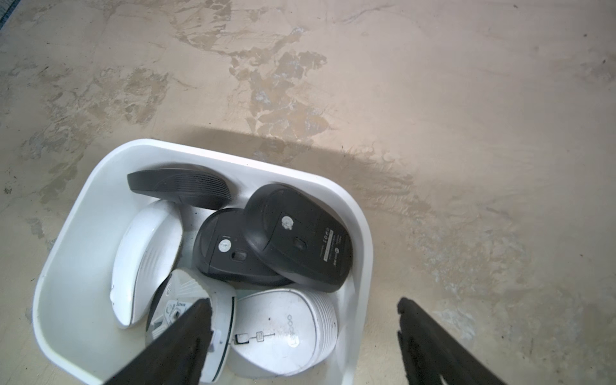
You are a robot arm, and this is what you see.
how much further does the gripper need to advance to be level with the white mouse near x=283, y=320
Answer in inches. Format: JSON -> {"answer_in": 1.8}
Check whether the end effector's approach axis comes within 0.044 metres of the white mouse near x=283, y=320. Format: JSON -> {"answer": false}
